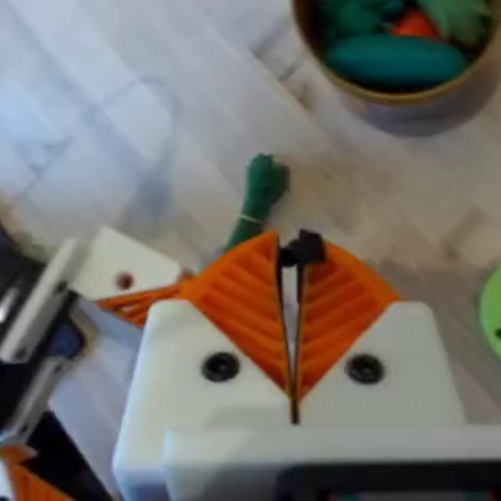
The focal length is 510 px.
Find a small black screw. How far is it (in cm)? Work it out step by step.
Position in the image: (365, 369)
Edge pixels: (345, 368), (383, 368)
Size in the image = 383 - 345 = 38 px
True size ≈ 1.0 cm
Distance from the camera = focal length * true size / size in the image = 510 * 1.0 / 38 = 13.4 cm
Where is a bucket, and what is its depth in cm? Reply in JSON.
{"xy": [433, 103], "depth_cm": 36.9}
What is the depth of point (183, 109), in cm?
48.2
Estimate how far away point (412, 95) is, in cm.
34.1
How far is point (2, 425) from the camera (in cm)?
27.3
